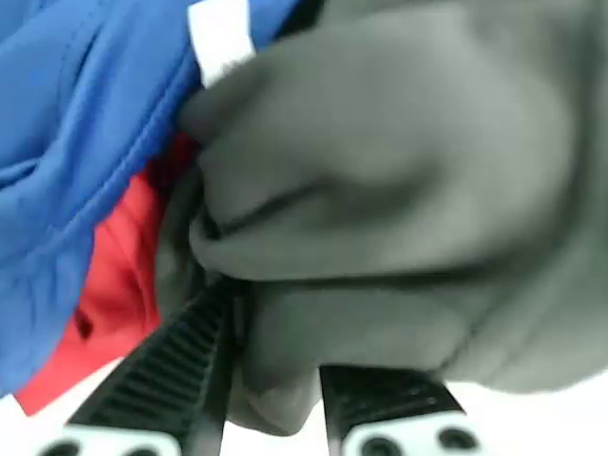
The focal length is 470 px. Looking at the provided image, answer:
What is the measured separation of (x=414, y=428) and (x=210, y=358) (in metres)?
0.042

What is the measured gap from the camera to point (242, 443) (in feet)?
0.733

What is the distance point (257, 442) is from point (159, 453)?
164 millimetres

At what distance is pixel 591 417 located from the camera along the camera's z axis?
0.680 feet

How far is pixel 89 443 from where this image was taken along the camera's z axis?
0.239 feet

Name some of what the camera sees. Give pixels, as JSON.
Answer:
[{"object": "dark grey shirt", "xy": [414, 179]}, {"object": "blue shirt", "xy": [68, 126]}, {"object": "little white tag", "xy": [220, 32]}, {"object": "red shirt", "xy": [121, 295]}]

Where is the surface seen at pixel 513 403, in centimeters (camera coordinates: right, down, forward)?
(9.1, 7.6, 20.8)

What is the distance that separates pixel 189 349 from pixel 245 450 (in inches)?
5.81

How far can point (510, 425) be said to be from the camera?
210mm

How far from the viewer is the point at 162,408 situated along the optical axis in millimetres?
85

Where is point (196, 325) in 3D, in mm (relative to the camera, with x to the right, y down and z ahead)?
(-24, 22, 106)

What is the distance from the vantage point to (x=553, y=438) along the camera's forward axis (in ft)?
0.692

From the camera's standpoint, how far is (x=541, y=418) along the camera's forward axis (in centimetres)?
20.9

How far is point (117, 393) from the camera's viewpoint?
0.284 ft

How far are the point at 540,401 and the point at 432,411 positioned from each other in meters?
0.152
